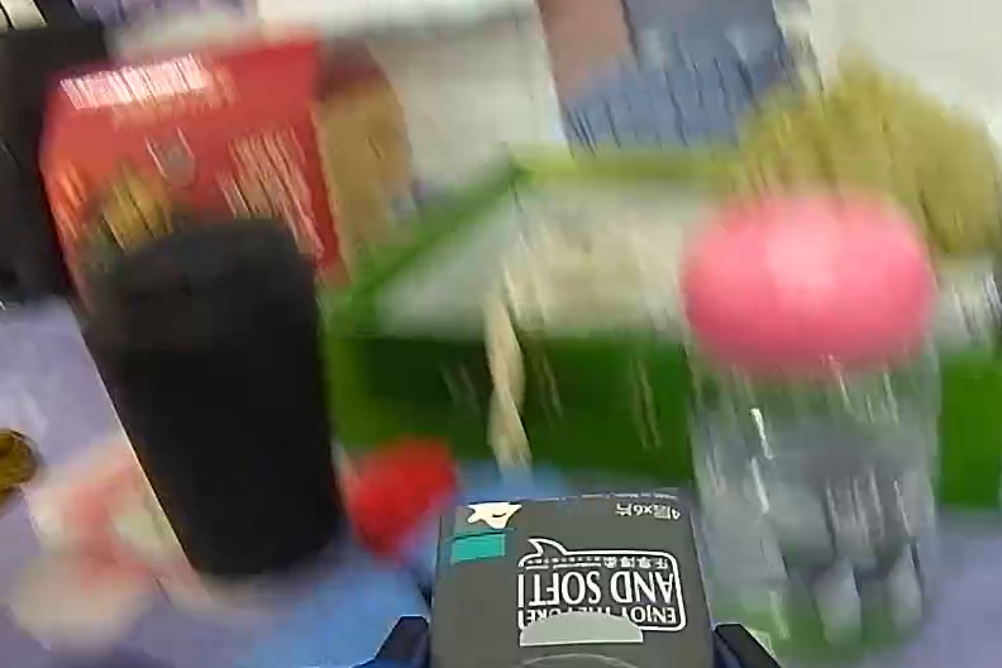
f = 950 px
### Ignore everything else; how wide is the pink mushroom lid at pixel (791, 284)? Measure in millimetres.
64

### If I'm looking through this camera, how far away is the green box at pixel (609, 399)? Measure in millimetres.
344

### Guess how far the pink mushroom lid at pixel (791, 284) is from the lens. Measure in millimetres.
219

